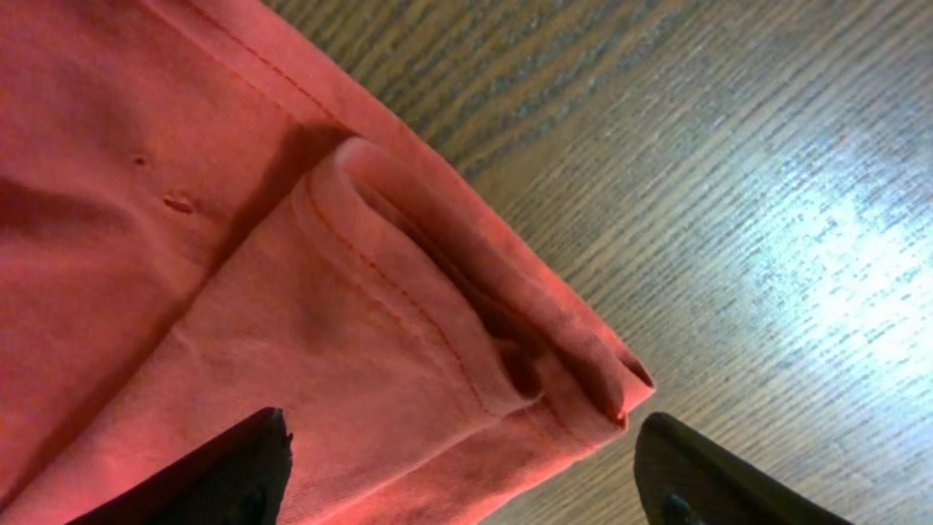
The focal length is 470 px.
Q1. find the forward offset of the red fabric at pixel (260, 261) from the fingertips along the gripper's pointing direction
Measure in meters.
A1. Around 0.023 m forward.

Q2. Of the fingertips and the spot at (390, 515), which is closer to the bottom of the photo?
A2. The spot at (390, 515) is nearer the bottom of the photo than the fingertips.

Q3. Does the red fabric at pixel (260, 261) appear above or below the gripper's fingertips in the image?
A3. In the image, the red fabric at pixel (260, 261) is above the gripper's fingertips.

